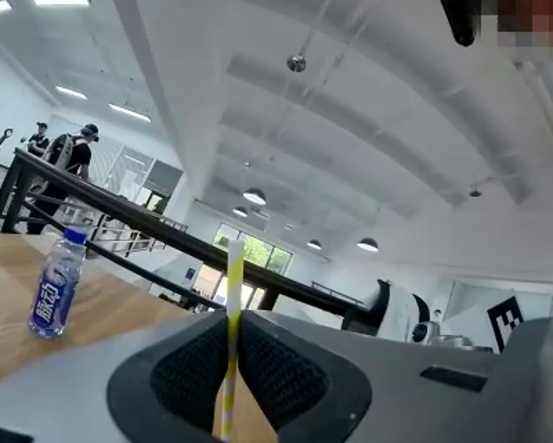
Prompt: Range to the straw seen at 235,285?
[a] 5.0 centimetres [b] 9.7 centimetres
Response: [b]

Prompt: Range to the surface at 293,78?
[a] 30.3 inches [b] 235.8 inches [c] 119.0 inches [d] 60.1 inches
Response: [c]

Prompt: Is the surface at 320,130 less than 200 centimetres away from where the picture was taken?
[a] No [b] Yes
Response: [a]

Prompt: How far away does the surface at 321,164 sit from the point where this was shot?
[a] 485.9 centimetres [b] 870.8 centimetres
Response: [a]

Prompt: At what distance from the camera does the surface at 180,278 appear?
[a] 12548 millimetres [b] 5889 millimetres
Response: [b]

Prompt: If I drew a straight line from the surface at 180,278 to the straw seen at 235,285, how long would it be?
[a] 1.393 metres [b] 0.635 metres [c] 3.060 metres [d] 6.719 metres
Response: [d]

